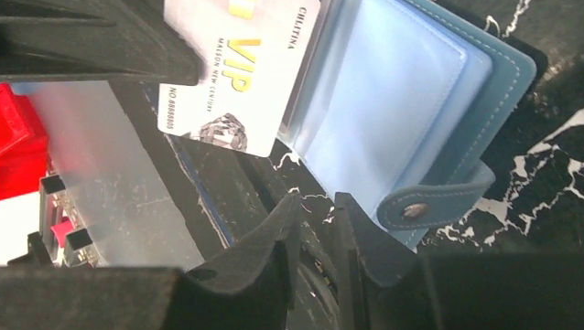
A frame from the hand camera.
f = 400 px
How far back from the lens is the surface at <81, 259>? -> 70.3 centimeters
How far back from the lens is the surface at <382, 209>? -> 13.0 centimeters
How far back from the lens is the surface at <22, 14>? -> 13.6 centimeters
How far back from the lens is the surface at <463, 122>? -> 13.6 centimeters
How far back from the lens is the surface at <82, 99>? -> 48.3 centimeters
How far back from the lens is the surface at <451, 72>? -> 13.4 centimeters
